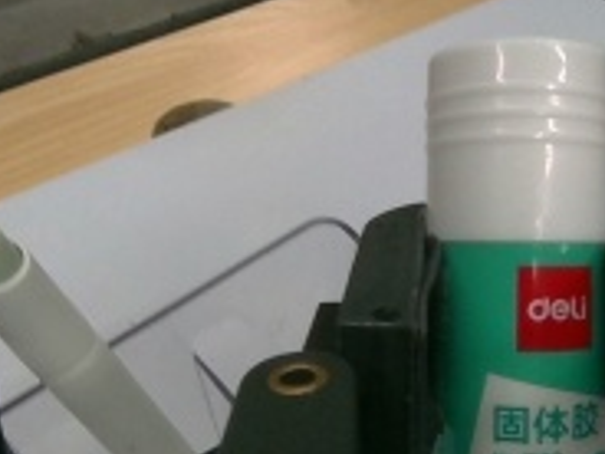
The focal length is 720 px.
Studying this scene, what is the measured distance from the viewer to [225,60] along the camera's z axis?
423 millimetres

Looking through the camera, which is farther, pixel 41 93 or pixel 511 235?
pixel 41 93

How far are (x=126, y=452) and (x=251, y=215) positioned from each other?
16.9cm

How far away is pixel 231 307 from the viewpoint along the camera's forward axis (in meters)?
0.29

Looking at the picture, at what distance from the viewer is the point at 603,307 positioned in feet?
0.27

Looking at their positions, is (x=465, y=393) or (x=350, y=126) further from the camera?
(x=350, y=126)

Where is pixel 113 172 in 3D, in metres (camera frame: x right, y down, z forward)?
(-0.081, -0.024, 0.336)

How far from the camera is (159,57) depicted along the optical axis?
42.5 centimetres

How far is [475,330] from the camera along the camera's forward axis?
81 millimetres

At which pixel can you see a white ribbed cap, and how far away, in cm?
[521,146], 8.1 cm

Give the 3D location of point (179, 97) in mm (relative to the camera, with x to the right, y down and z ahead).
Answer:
(-64, -70, 402)

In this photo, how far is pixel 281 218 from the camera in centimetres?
31.5

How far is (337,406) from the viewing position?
6.6 centimetres

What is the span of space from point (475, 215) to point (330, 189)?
241 millimetres

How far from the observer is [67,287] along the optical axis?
0.974 feet

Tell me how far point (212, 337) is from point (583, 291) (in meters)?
0.21

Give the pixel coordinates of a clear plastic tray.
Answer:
(241, 307)

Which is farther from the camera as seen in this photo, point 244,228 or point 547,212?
point 244,228

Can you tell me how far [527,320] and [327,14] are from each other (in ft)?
1.31

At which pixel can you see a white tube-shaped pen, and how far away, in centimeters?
(54,343), 14.2 centimeters
